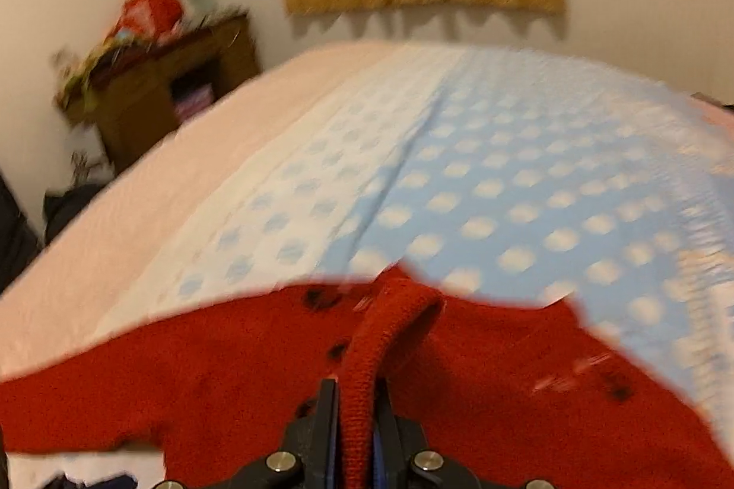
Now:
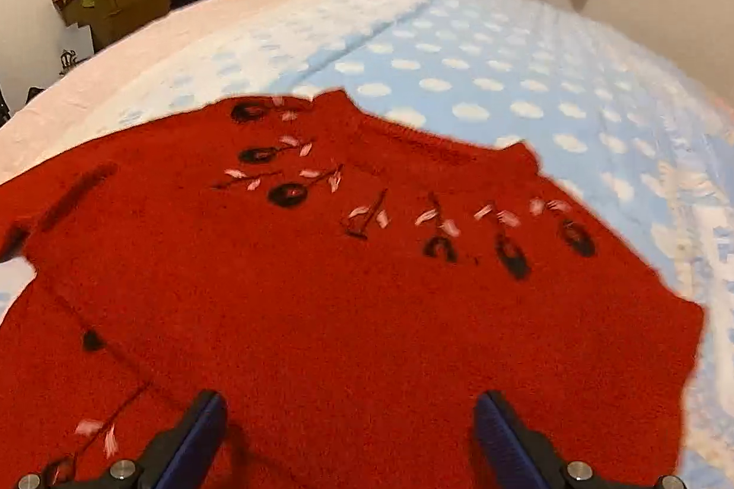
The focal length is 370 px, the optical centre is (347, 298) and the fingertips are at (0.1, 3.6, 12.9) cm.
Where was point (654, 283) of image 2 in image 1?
[677, 409]
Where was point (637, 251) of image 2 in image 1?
[662, 378]
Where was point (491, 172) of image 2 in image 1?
[541, 338]
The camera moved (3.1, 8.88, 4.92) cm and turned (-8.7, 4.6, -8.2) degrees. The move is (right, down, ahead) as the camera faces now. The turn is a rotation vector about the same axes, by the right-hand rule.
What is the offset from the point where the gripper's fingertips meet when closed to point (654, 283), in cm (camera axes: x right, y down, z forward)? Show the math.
Same point in image 1: (677, 409)
Lens distortion: too large to triangulate
Estimated depth ≈ 16.1 cm
Right of the camera ≈ 18.1 cm
Down from the camera ≈ -0.9 cm
Offset = (right, down, depth) - fingertips = (18.1, -0.9, 16.1) - (0.1, 3.6, 12.9) = (18.0, -4.5, 3.2) cm
Is that point where the fingertips would close? no
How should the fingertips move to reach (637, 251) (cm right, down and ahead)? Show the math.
Same point in image 1: (662, 378)
Lens distortion: too large to triangulate
Estimated depth ≈ 17.9 cm
Right of the camera ≈ 18.4 cm
Down from the camera ≈ -3.0 cm
Offset = (right, down, depth) - fingertips = (18.4, -3.0, 17.9) - (0.1, 3.6, 12.9) = (18.3, -6.6, 5.0) cm
Is that point where the fingertips would close? no
